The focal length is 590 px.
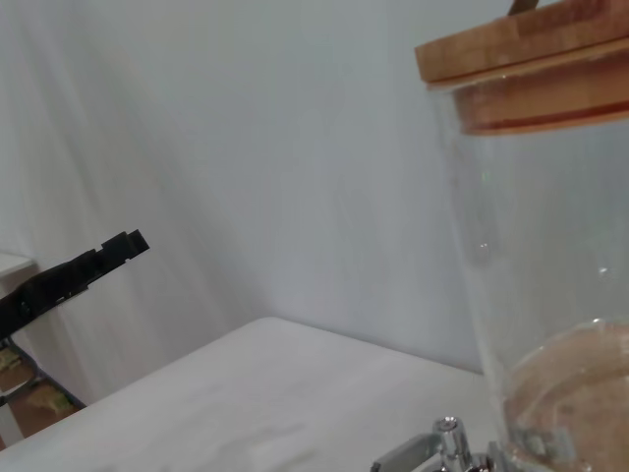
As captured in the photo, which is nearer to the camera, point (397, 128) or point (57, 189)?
point (397, 128)

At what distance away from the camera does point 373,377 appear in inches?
25.04

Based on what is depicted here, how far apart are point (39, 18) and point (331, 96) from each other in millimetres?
762

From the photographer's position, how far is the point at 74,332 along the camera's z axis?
5.565ft

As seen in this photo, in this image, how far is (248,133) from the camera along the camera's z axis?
0.749m

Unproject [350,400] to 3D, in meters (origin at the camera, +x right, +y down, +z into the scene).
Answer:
(0.030, 0.166, 0.605)

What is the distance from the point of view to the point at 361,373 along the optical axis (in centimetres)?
65.2

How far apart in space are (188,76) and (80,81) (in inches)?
14.56

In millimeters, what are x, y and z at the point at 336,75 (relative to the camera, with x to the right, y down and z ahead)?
(16, -164, 601)

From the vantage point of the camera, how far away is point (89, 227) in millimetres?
1301

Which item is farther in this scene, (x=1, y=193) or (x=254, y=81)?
(x=1, y=193)

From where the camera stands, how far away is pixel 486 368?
22.95 inches

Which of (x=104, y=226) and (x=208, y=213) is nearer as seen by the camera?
(x=208, y=213)

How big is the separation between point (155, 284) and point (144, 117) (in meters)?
0.350

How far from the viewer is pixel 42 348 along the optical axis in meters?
2.089

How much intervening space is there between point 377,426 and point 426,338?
0.126m

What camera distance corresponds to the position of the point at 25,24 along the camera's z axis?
116.5cm

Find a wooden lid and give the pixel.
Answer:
[520, 59]
